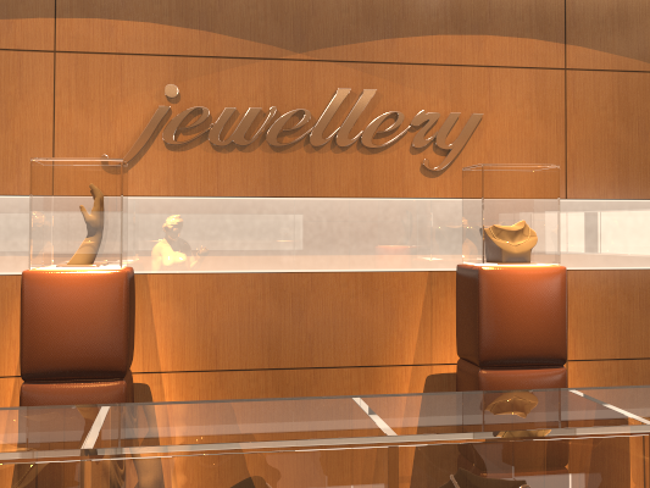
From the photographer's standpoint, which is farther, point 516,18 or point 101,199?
point 516,18

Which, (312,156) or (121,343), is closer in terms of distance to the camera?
(121,343)

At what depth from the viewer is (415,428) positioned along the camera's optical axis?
2.49 metres

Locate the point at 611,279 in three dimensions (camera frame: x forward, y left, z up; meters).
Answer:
(6.10, -1.64, -0.21)

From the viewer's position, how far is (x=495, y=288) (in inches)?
204

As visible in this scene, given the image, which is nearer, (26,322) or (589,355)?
(26,322)

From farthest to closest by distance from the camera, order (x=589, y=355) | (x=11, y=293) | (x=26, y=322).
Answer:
1. (x=589, y=355)
2. (x=11, y=293)
3. (x=26, y=322)

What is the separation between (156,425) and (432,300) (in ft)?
11.6

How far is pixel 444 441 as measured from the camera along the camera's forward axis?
7.96 ft

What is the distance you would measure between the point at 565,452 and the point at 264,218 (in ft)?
11.7

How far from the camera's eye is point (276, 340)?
5874 mm

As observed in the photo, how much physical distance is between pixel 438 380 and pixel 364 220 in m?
0.97

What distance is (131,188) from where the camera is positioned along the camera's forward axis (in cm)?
577

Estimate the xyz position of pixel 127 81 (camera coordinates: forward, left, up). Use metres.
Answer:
(5.76, 1.03, 0.86)

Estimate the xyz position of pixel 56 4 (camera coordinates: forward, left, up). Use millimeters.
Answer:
(5713, 1383, 1244)

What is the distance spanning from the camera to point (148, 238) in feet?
19.0

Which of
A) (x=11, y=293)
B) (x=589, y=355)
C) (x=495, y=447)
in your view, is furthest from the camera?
(x=589, y=355)

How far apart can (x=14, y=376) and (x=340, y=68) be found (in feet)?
7.62

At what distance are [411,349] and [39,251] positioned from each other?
2077mm

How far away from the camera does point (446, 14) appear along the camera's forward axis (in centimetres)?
597

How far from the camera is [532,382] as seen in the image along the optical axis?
5210mm

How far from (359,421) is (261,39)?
3.61 metres

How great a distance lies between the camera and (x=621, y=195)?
20.0ft
